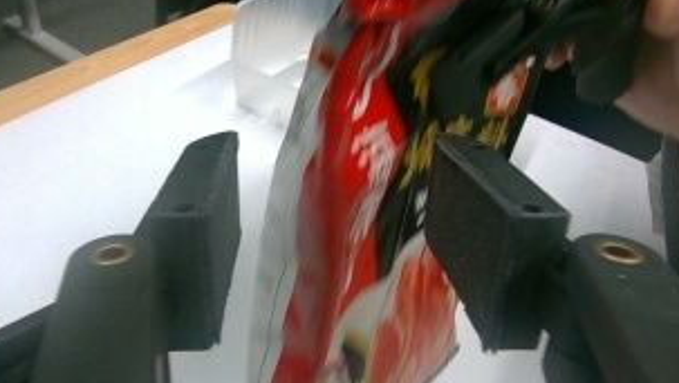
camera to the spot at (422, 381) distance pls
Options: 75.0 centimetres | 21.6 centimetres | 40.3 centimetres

21.6 centimetres

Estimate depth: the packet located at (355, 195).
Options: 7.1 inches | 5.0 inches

5.0 inches

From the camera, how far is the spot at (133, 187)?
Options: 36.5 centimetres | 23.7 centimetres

36.5 centimetres

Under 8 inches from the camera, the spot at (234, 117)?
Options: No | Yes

No

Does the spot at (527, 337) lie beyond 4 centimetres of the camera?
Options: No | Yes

Yes

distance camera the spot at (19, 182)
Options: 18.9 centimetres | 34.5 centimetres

34.5 centimetres

